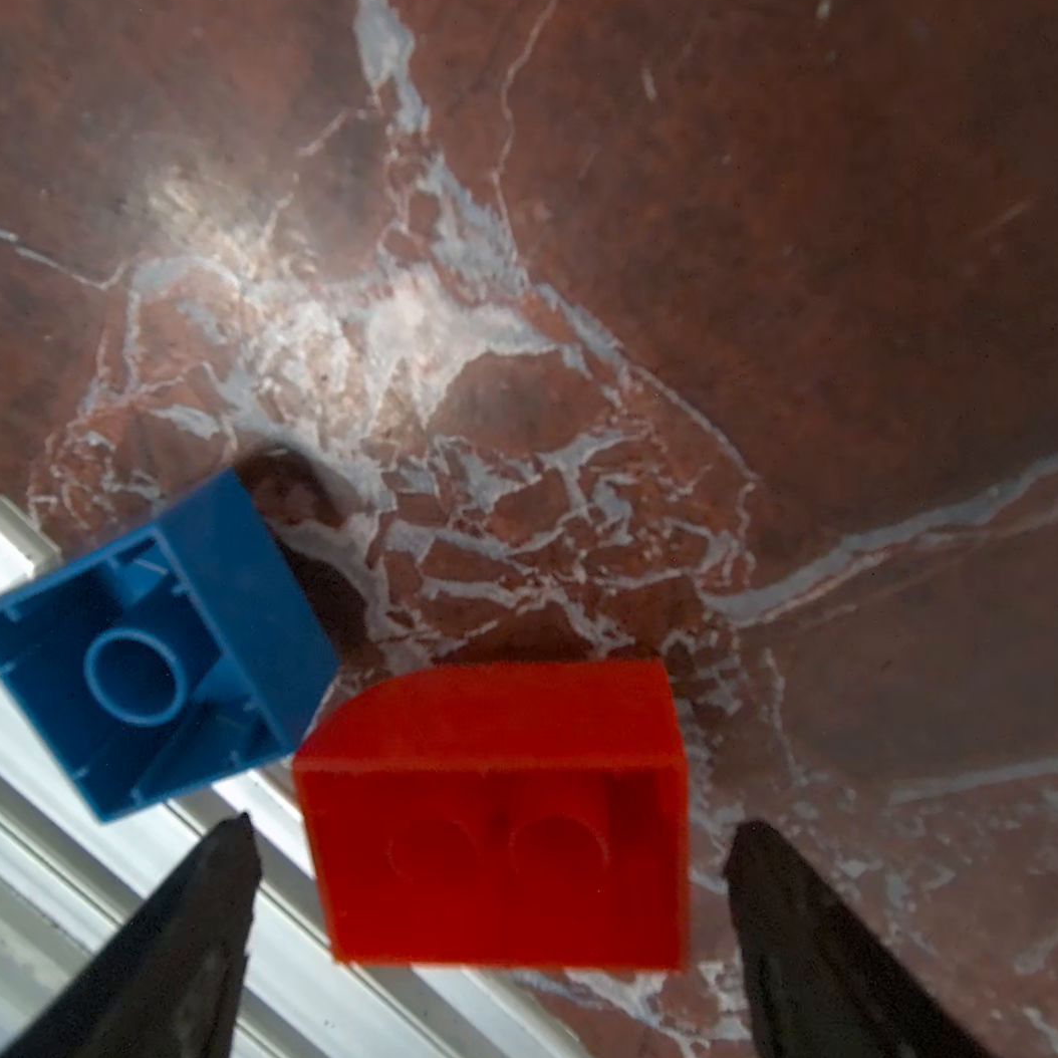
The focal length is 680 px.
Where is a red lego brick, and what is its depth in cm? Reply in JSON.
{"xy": [491, 787], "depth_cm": 8.7}
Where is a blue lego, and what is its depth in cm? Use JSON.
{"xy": [163, 662], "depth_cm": 9.1}
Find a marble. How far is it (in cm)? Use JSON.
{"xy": [819, 268], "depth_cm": 8.3}
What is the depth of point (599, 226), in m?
0.08
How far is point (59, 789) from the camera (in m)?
0.12
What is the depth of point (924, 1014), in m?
0.06
